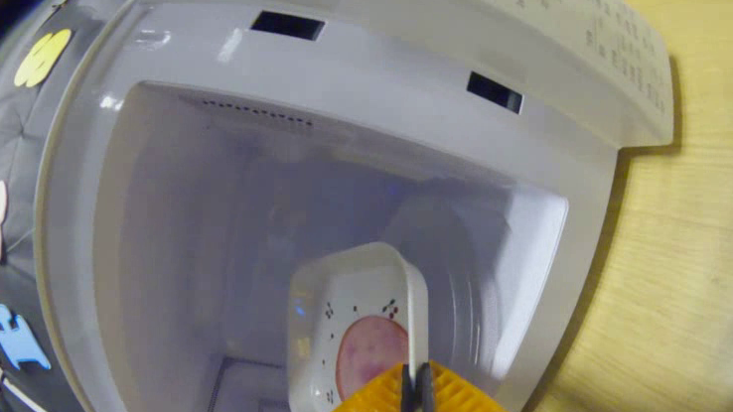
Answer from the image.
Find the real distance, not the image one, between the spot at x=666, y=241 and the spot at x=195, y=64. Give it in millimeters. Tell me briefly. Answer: ~208 mm
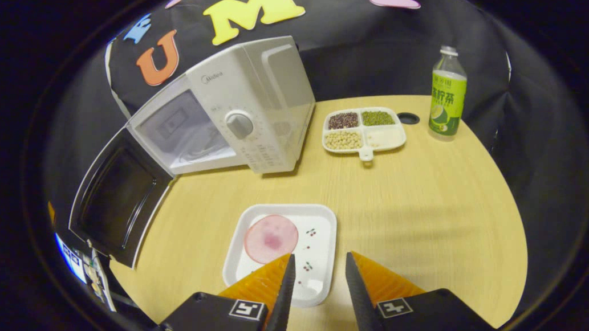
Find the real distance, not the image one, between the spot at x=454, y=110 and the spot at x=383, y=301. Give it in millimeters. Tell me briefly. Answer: ~316 mm
